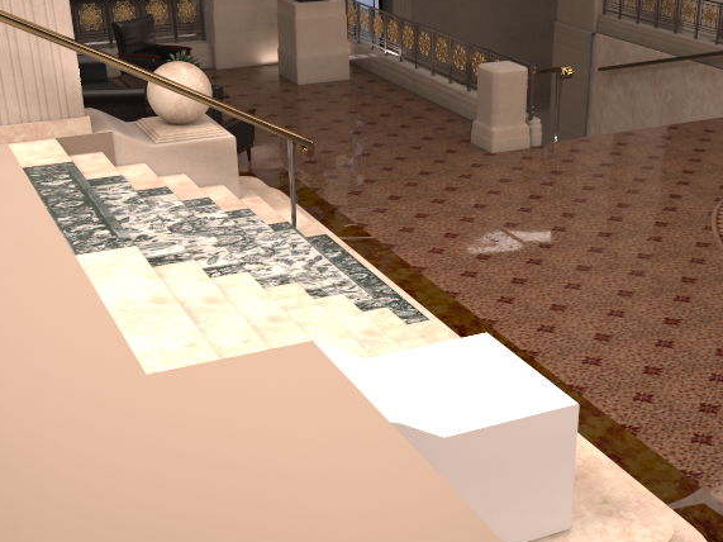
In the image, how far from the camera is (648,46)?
53.0ft

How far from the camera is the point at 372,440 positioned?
426cm

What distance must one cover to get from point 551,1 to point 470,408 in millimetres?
21810

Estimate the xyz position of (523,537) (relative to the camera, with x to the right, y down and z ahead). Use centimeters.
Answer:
(73, 121, 495)

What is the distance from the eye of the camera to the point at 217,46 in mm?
15013

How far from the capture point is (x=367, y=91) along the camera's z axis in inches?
545

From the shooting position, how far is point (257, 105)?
13.3m

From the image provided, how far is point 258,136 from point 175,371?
24.4 ft

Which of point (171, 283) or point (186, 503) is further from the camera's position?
point (171, 283)

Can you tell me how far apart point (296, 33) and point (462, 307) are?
23.3 ft

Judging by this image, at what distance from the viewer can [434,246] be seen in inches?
351

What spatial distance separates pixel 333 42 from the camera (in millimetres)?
14235

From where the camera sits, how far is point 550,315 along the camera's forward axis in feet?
25.0

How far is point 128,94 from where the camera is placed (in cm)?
1121

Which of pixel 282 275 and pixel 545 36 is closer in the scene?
pixel 282 275

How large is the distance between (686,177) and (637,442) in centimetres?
502

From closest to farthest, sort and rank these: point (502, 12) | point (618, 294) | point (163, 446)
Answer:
point (163, 446)
point (618, 294)
point (502, 12)

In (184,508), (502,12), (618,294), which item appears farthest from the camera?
(502,12)

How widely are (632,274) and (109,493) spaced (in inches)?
208

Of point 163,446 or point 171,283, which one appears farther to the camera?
point 171,283

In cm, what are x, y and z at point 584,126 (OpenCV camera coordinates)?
(353, -228, 1776)

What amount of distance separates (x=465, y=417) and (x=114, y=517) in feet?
5.20

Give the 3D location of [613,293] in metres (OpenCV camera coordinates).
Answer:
(1.81, 0.16, 7.97)
